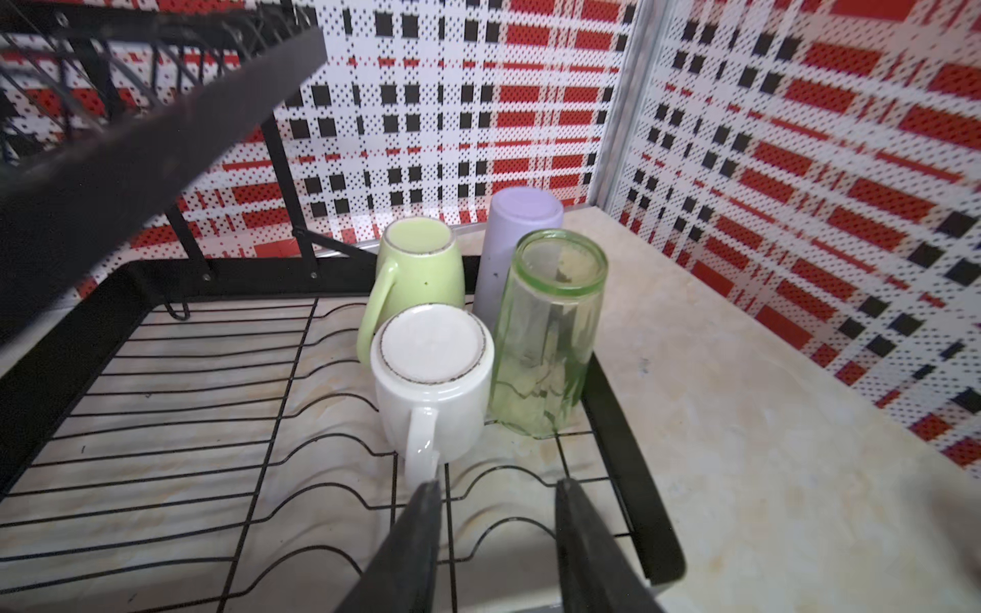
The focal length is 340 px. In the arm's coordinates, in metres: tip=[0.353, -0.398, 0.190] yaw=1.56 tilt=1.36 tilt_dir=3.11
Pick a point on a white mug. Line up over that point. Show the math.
White mug: pixel (432, 393)
Going straight down, the gripper lands: below the picture
Error right in the picture ≈ -0.030 m
Error up in the picture ≈ 0.087 m
Picture right, in the arm's axes = (cos(yaw), sin(yaw)) = (cos(1.56), sin(1.56)) = (0.011, 1.000)
Picture up, in the arm's axes = (-sin(yaw), cos(yaw)) = (-1.000, 0.011)
Move = error right × picture right + error up × picture up = -0.030 × (0.011, 1.000) + 0.087 × (-1.000, 0.011) = (-0.087, -0.029) m
New position = tip + move = (0.353, -0.398) + (-0.087, -0.029) = (0.266, -0.427) m
Distance to move = √((-0.087)² + (-0.029)²) = 0.092 m
Lined up already (within 0.02 m)? 0.092 ≥ 0.02, so no
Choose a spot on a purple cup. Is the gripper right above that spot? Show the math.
Purple cup: pixel (523, 209)
Going straight down, the gripper lands: below the picture
Error right in the picture ≈ 0.024 m
Error up in the picture ≈ 0.216 m
Picture right, in the arm's axes = (cos(yaw), sin(yaw)) = (cos(1.56), sin(1.56)) = (0.011, 1.000)
Picture up, in the arm's axes = (-sin(yaw), cos(yaw)) = (-1.000, 0.011)
Move = error right × picture right + error up × picture up = 0.024 × (0.011, 1.000) + 0.216 × (-1.000, 0.011) = (-0.216, 0.026) m
New position = tip + move = (0.353, -0.398) + (-0.216, 0.026) = (0.137, -0.372) m
Distance to move = √((-0.216)² + 0.026²) = 0.218 m
Lined up (within 0.02 m)? 0.218 ≥ 0.02, so no
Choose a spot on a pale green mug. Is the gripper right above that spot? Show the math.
Pale green mug: pixel (420, 265)
Going straight down, the gripper lands: below the picture
Error right in the picture ≈ -0.053 m
Error up in the picture ≈ 0.181 m
Picture right, in the arm's axes = (cos(yaw), sin(yaw)) = (cos(1.56), sin(1.56)) = (0.011, 1.000)
Picture up, in the arm's axes = (-sin(yaw), cos(yaw)) = (-1.000, 0.011)
Move = error right × picture right + error up × picture up = -0.053 × (0.011, 1.000) + 0.181 × (-1.000, 0.011) = (-0.182, -0.051) m
New position = tip + move = (0.353, -0.398) + (-0.182, -0.051) = (0.171, -0.449) m
Distance to move = √((-0.182)² + (-0.051)²) = 0.189 m
Lined up (within 0.02 m)? 0.189 ≥ 0.02, so no
